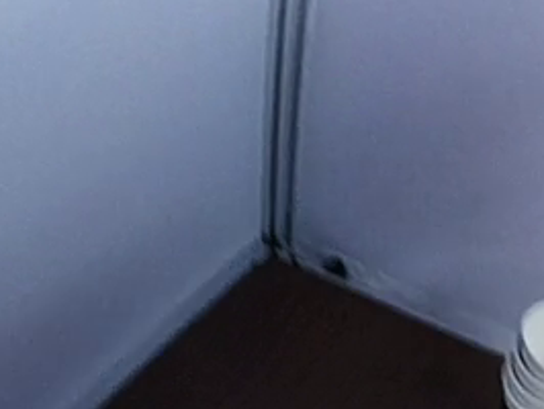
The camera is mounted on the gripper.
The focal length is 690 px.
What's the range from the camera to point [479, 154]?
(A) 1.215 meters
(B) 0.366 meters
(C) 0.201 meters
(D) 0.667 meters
D
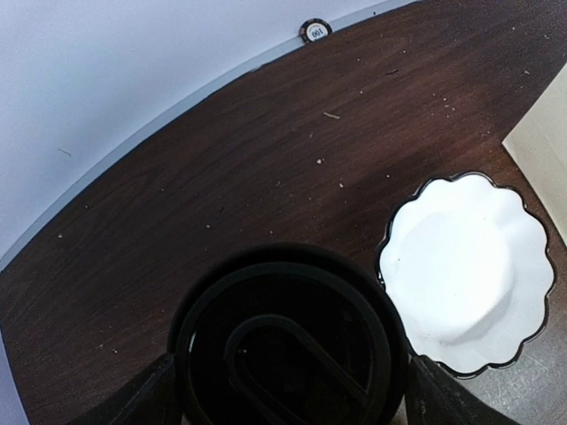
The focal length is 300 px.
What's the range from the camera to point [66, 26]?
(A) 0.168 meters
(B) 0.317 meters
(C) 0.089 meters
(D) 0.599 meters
A
